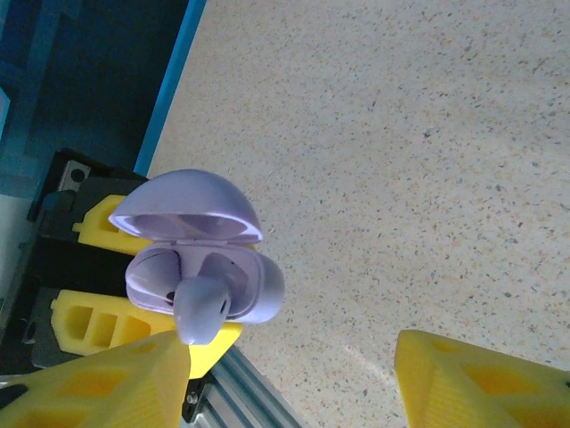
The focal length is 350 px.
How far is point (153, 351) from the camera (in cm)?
7.7
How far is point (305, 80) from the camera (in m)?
0.391
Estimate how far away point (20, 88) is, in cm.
52.7
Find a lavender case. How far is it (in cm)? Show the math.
Pixel: (200, 275)
Opposite edges: (162, 174), (221, 327)
Apparent size = sqrt((221 - 162)^2 + (327 - 174)^2) = 164 px
Physical size ≈ 4.4 cm
Distance = focal length * physical size / apparent size = 350 * 4.4 / 164 = 9.4 cm
